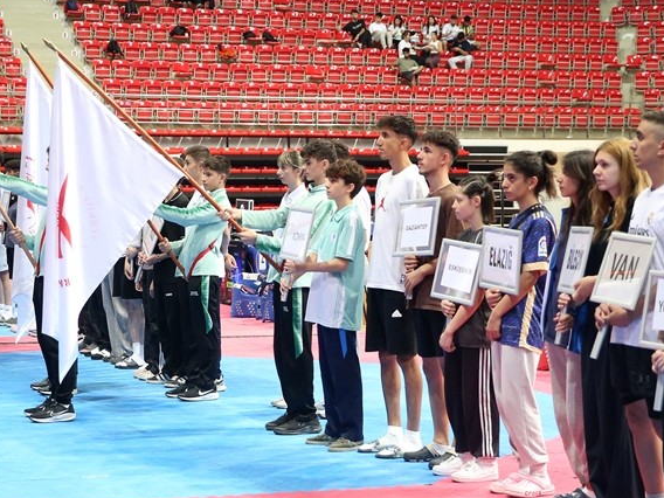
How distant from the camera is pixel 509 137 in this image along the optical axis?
99.9 ft

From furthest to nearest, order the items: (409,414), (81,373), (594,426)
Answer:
(81,373)
(409,414)
(594,426)

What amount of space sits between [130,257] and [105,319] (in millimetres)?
1717

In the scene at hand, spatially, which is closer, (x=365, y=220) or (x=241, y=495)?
(x=241, y=495)

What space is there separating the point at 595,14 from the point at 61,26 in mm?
13377

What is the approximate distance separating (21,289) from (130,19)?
19339 mm

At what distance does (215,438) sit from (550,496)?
263 cm

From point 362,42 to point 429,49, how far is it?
1498 millimetres

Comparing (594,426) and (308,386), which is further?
(308,386)

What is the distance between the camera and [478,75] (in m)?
31.9

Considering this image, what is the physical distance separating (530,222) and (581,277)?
0.74m

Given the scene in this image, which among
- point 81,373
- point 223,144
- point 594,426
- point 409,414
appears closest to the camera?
point 594,426

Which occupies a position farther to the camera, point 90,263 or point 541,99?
point 541,99

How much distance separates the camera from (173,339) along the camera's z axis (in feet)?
37.9

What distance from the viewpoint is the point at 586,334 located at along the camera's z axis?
681 cm

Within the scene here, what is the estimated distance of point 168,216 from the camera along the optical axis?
10407 millimetres

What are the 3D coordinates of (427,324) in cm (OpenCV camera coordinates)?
(56, 44, 840)

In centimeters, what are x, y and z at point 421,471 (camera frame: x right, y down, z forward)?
(52, 129, 827)

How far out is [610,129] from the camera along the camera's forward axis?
3127 cm

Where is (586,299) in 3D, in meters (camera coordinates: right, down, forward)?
(1.19, 0.24, 6.69)

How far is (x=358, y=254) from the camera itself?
29.4 feet

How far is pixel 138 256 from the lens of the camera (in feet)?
38.2

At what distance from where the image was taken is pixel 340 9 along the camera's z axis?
33.3m
